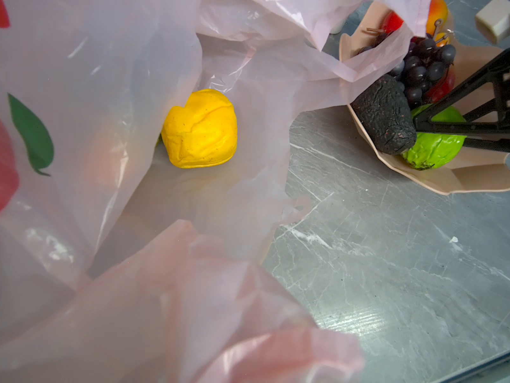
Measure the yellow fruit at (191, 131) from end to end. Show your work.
True size: about 7.2 cm
Opposite edges: (163, 139), (236, 120)
Apparent size = sqrt((236 - 163)^2 + (139 - 120)^2) = 75 px
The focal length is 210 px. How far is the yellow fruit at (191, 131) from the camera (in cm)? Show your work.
Depth = focal length * true size / apparent size = 210 * 7.2 / 75 = 20.2 cm
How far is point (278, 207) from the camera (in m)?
0.250
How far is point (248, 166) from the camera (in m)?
0.255
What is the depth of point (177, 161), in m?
0.206
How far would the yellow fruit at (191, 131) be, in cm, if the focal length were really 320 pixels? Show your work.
Depth = focal length * true size / apparent size = 320 * 7.2 / 75 = 30.7 cm
